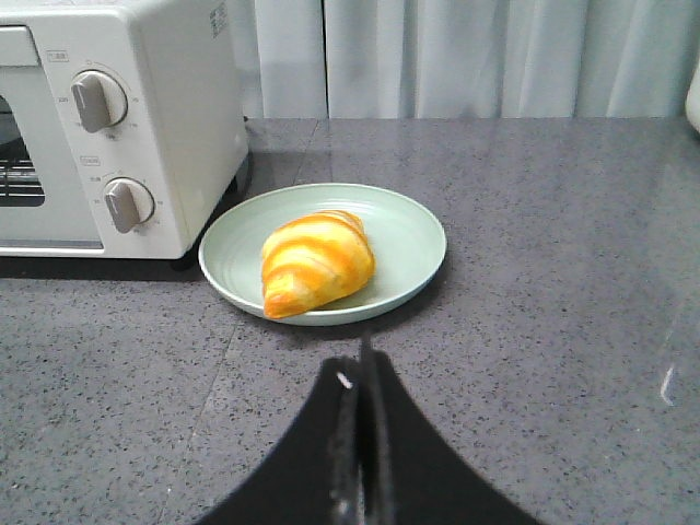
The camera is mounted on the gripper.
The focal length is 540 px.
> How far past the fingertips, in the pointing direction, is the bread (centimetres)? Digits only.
23.3
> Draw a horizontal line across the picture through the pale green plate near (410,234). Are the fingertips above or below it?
below
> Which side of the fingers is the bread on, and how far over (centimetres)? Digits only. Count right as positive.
-2.4
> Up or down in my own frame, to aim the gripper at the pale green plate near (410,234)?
down
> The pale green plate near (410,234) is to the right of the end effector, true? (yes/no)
yes
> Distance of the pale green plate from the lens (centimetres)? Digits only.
46.1
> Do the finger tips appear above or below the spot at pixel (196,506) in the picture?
above
